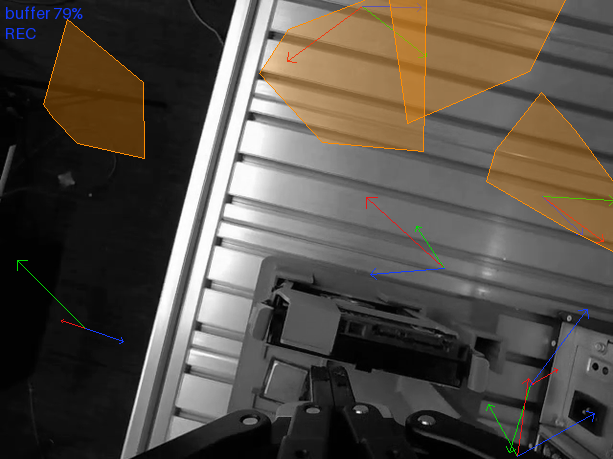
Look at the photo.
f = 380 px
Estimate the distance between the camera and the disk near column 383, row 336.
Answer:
Around 18.8 cm
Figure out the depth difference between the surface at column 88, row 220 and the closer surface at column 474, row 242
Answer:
Around 83.0 cm
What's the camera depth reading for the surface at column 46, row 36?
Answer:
Around 120.7 cm
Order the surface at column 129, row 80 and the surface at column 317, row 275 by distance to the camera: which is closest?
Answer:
The surface at column 317, row 275
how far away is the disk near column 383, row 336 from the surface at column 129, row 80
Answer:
Around 129.1 cm
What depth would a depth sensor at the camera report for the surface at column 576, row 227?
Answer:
Around 34.1 cm
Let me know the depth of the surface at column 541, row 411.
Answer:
Around 33.6 cm
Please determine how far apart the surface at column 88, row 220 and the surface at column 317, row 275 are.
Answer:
Around 108.7 cm
